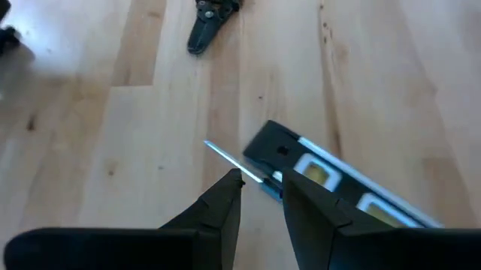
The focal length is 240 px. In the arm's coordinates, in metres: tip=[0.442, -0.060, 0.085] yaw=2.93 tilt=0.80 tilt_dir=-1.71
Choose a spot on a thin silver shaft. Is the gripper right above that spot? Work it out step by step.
Thin silver shaft: pixel (225, 156)
Going straight down, the gripper lands at: (264, 210)
Gap right in the picture ≈ -0.031 m
Gap up in the picture ≈ 0.044 m
Picture right, in the arm's axes = (cos(yaw), sin(yaw)) = (cos(2.93), sin(2.93)) = (-0.978, 0.210)
Picture up, in the arm's axes = (-sin(yaw), cos(yaw)) = (-0.210, -0.978)
Move = gap right * picture right + gap up * picture up = -0.031 * (-0.978, 0.210) + 0.044 * (-0.210, -0.978) = (0.021, -0.050) m
Goal = tip + move = (0.442, -0.060) + (0.021, -0.050) = (0.463, -0.110) m
Length of the move = sqrt(0.021^2 + (-0.050)^2) = 0.054 m
Lined up (within 0.02 m)? 0.054 >= 0.02, so no
